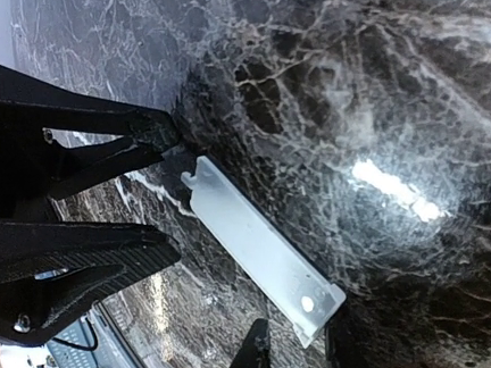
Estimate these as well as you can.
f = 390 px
Centering the claw on the small white cover plate located at x=258, y=244 means moving it 0.011 meters left and 0.014 meters up.
The small white cover plate located at x=258, y=244 lies ahead of the gripper tips, along the gripper axis, by 0.021 meters.
